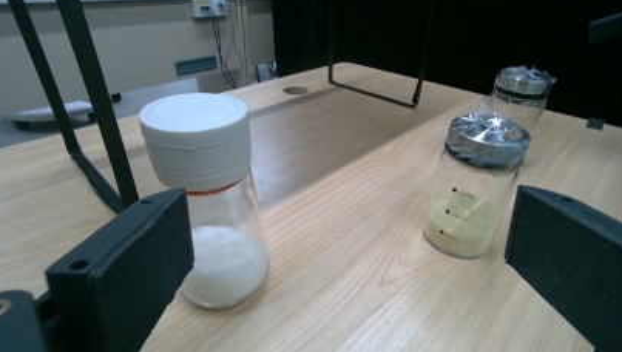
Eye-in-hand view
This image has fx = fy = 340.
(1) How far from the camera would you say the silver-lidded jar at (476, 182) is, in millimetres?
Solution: 264
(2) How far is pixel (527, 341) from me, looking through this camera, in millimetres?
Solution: 235
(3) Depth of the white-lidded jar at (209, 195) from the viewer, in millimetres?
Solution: 204
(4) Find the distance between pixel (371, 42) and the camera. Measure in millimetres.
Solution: 1470
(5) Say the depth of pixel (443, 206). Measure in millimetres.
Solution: 292
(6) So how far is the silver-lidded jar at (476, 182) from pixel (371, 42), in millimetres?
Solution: 1349
